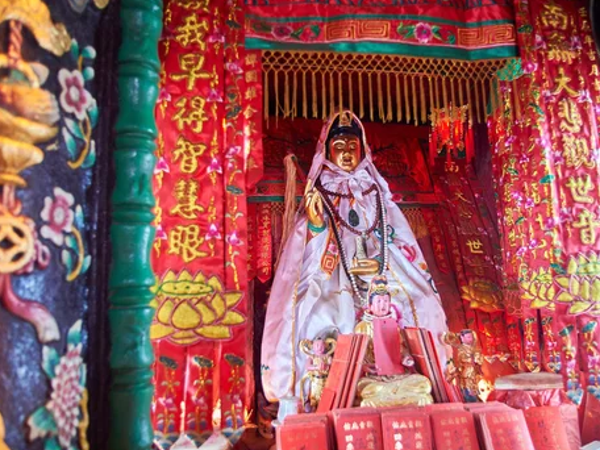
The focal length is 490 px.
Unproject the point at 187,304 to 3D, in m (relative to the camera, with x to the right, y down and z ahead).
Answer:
(-0.68, 0.48, 2.98)

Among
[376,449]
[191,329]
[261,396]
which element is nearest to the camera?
[376,449]

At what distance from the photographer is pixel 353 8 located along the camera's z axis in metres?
3.54

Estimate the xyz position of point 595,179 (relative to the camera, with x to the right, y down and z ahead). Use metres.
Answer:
(2.06, -0.32, 3.32)

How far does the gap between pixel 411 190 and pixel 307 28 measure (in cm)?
207

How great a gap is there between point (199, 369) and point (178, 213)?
0.97 meters

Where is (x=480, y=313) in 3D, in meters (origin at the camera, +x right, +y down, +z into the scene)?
(1.66, 0.81, 4.38)

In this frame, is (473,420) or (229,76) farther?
(229,76)

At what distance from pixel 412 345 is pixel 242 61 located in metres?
2.26

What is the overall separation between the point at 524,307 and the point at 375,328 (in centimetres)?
108

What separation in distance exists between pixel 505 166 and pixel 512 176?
0.11 metres

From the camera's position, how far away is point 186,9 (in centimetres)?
335

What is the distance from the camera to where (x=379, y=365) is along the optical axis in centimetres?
310

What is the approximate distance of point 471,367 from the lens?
125 inches

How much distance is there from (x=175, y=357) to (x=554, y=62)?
10.9ft

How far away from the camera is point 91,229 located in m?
1.27

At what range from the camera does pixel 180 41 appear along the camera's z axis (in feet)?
10.9

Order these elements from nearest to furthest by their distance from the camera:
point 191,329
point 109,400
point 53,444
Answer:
1. point 53,444
2. point 109,400
3. point 191,329

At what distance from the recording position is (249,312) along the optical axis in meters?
4.01

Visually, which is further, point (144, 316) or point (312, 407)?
point (312, 407)

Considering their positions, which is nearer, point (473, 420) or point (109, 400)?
point (109, 400)

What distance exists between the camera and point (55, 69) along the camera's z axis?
113 centimetres

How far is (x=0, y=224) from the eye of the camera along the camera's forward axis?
0.97 metres
